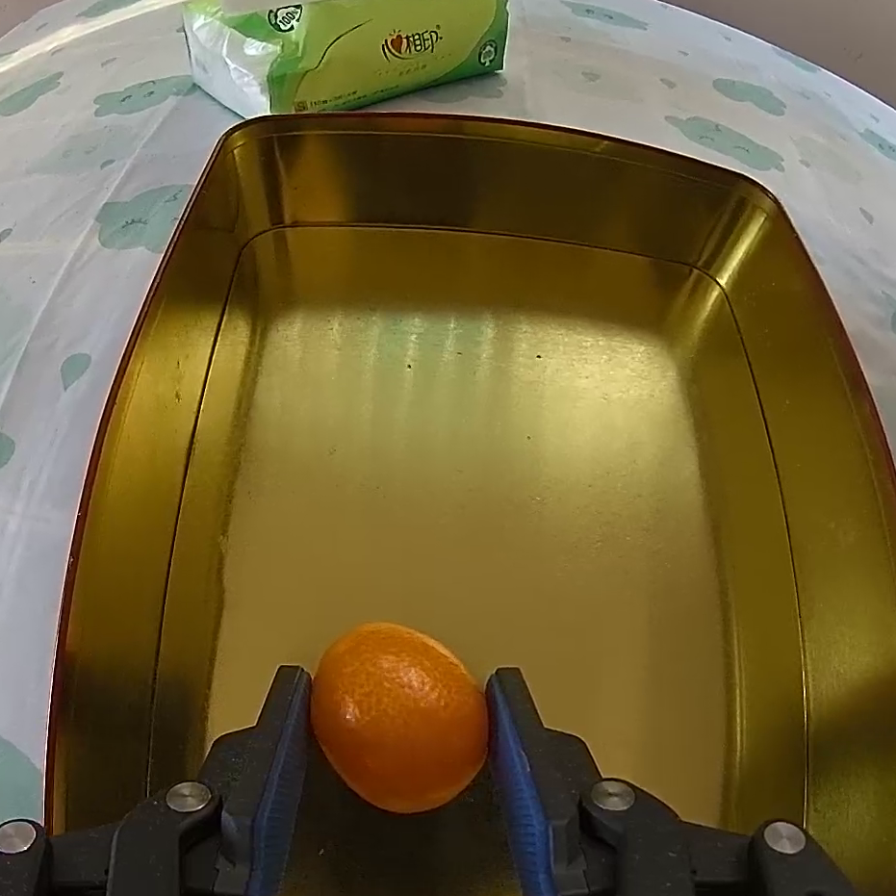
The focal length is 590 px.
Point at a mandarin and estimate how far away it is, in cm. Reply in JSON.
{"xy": [398, 714], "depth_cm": 10.5}
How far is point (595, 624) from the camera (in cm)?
14.5
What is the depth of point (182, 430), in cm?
14.9
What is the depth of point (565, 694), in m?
0.138
